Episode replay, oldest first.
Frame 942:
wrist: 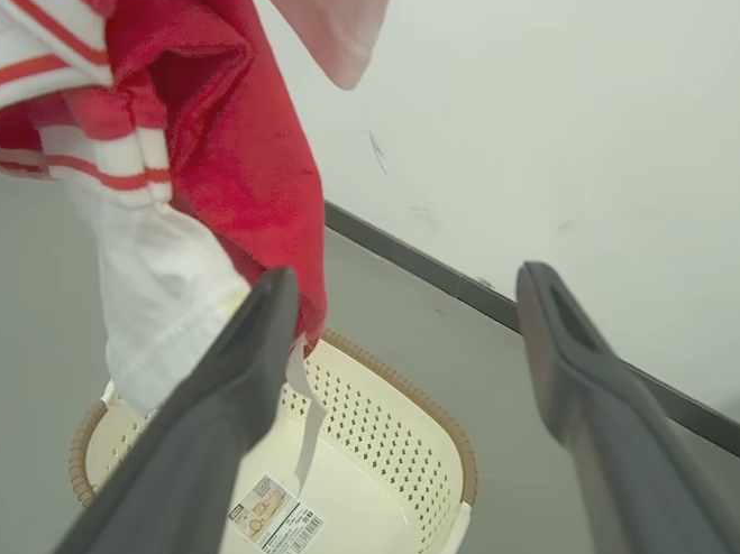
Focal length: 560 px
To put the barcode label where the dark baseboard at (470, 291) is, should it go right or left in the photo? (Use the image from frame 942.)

right

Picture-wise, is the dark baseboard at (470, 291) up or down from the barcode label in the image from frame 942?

up

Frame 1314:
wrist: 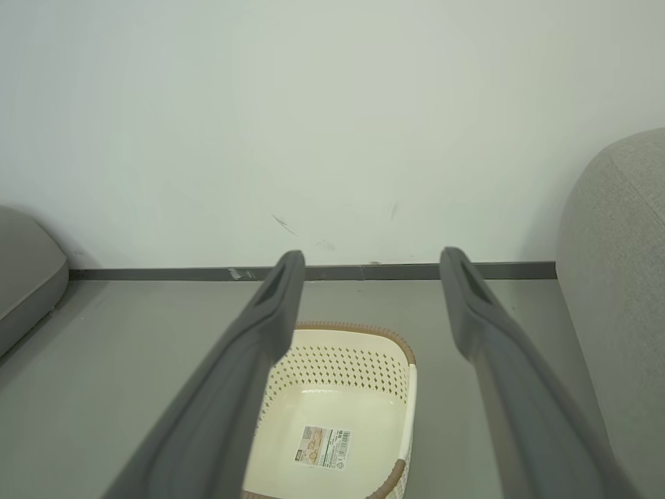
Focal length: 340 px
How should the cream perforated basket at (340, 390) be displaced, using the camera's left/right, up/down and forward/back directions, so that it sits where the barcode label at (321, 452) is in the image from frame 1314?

2.6 centimeters left, 6.8 centimeters down, 6.8 centimeters back

